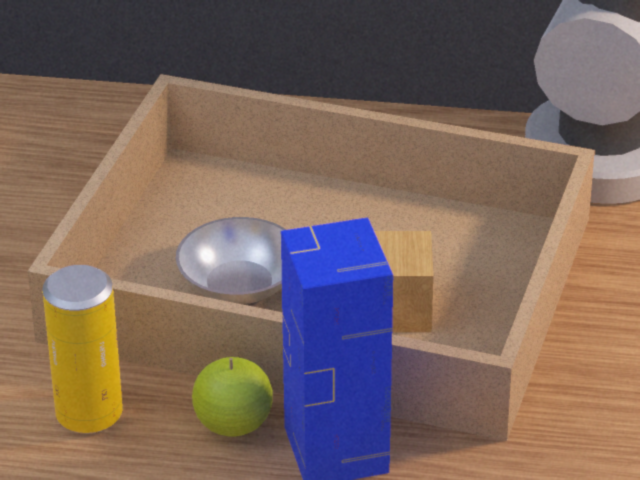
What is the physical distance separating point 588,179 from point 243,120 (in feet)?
1.042

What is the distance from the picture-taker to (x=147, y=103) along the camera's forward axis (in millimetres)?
1983

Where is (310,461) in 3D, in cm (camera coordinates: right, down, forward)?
(-0.7, 16.7, 168.6)

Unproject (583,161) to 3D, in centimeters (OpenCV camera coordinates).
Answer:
(22.6, -6.7, 191.0)

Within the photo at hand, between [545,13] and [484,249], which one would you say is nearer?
[484,249]

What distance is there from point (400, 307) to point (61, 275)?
295mm

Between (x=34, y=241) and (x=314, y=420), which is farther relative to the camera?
(x=34, y=241)

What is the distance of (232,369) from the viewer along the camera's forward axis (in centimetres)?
172.4

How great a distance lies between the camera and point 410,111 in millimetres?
2103

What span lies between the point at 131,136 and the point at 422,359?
14.85 inches

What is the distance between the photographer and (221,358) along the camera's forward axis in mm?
1785

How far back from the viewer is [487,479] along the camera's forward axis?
1709 millimetres

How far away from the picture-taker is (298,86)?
7.899ft

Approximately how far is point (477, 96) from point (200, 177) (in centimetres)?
47.0

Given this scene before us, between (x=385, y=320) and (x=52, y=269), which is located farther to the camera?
(x=52, y=269)

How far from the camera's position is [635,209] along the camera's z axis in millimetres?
1980

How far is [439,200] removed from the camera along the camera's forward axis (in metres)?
1.987
